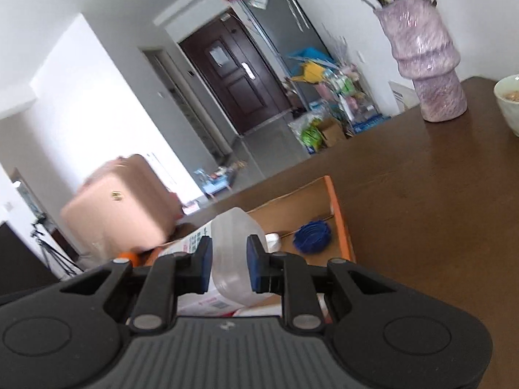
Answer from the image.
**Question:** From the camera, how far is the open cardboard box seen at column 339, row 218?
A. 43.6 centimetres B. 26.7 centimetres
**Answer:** B

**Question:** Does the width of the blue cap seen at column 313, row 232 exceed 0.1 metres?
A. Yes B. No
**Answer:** B

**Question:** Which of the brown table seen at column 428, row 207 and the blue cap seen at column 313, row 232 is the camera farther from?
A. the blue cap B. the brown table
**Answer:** A

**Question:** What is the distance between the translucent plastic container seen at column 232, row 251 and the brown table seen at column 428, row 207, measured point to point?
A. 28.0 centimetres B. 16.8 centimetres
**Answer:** A

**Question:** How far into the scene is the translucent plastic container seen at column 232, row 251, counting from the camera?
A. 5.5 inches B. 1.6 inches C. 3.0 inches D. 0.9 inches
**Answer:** A

